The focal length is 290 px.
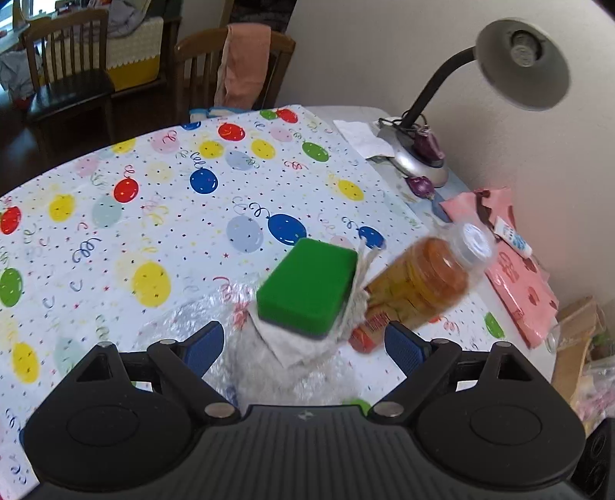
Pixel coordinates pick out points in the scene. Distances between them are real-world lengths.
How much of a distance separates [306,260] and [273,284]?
0.04 m

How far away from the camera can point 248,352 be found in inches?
9.49

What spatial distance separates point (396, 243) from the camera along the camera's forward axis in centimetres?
40.9

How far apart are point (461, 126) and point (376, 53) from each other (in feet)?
1.00

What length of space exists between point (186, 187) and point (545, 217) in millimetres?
748

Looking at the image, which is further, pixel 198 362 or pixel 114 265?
pixel 114 265

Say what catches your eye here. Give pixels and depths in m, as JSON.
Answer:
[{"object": "green sponge", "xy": [307, 287], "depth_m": 0.256}, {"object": "desk lamp", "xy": [423, 160], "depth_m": 0.514}, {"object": "crumpled whitish cloth", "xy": [291, 346], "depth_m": 0.249}]

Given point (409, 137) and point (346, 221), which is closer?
point (346, 221)

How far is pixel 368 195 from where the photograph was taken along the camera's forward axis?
444 millimetres

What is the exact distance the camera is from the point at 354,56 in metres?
0.68

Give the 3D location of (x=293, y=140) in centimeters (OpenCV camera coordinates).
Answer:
(-1.9, -19.5, 45.8)

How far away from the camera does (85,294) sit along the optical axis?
235 millimetres

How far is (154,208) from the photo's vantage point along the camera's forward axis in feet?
1.02

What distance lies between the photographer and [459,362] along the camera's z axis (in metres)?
0.08

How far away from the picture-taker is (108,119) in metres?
0.94

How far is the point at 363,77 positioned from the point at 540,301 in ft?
2.40

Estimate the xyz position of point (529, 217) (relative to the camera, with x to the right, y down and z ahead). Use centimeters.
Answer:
(54.8, -9.8, 54.0)

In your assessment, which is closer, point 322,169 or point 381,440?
point 381,440
